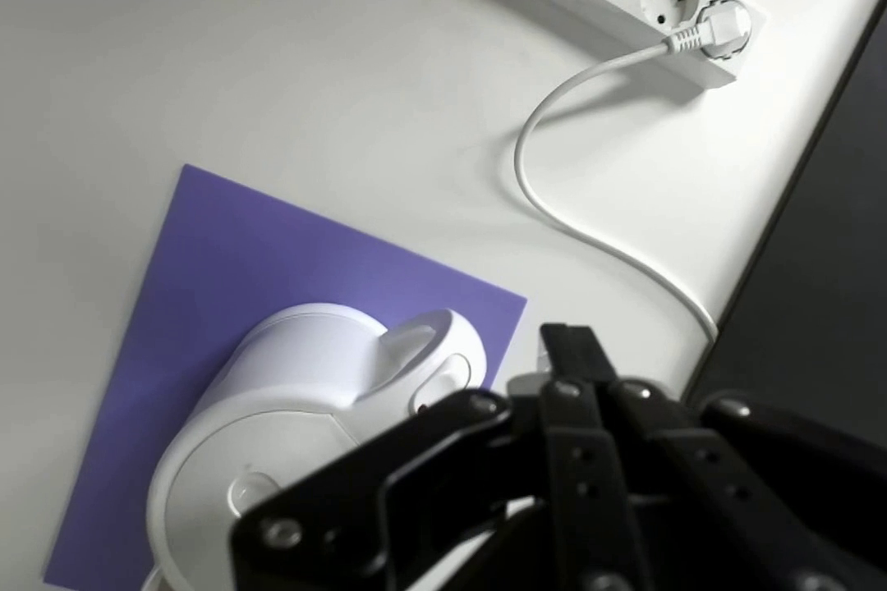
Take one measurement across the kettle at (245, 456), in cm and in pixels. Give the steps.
True size ~ 19.4 cm
Edges: (148, 538), (415, 316)
Size in the image = sqrt((415 - 148)**2 + (538 - 316)**2) = 347 px
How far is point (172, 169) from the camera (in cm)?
40.6
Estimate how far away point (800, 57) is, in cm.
44.8
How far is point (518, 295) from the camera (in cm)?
45.1
